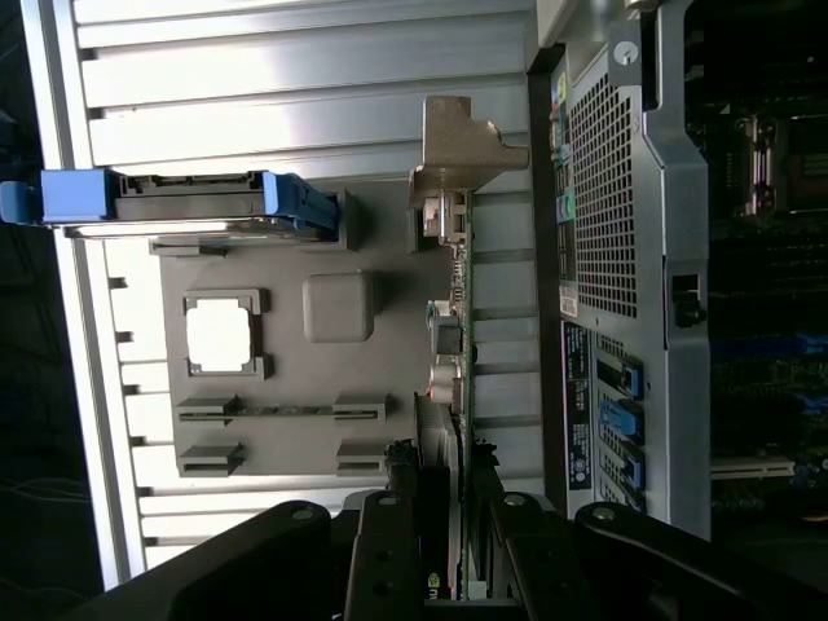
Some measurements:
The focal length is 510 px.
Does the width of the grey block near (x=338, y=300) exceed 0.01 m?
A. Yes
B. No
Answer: A.
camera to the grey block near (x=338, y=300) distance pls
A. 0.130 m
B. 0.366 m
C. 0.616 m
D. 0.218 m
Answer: D.
